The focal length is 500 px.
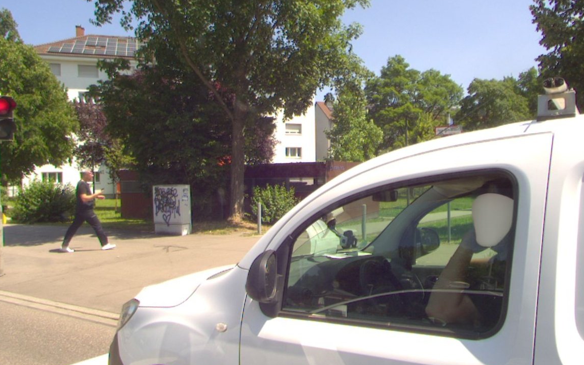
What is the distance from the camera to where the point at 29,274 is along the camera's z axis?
8.70 meters

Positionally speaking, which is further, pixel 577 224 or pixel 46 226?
pixel 46 226

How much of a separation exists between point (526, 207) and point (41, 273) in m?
8.93

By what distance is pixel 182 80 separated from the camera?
1560cm

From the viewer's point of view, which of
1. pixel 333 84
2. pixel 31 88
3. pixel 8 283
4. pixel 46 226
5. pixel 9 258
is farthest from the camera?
pixel 31 88

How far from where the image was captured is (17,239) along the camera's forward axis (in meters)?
13.4

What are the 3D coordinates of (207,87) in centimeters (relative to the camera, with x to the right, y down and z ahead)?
(-268, -290, 1592)

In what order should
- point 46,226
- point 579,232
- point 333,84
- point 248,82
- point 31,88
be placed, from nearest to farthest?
1. point 579,232
2. point 248,82
3. point 46,226
4. point 333,84
5. point 31,88

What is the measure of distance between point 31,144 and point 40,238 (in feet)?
57.1

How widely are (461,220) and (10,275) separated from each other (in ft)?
29.4

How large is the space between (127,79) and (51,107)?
1666 cm

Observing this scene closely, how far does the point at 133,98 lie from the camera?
612 inches

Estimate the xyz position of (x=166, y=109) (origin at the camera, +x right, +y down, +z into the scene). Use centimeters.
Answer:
(-398, -224, 1591)

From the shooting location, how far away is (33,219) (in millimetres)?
19482

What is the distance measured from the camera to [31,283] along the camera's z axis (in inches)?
313

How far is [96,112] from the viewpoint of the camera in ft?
122

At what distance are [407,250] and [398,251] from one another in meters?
0.07

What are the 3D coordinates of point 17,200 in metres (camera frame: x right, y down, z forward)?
(-10.81, 0.67, 19.67)

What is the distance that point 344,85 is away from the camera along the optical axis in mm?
18745

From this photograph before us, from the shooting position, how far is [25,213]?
19581 millimetres

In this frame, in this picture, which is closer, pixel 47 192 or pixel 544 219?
pixel 544 219

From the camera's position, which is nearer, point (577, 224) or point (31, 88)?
point (577, 224)

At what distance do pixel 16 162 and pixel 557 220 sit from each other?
34.0 m
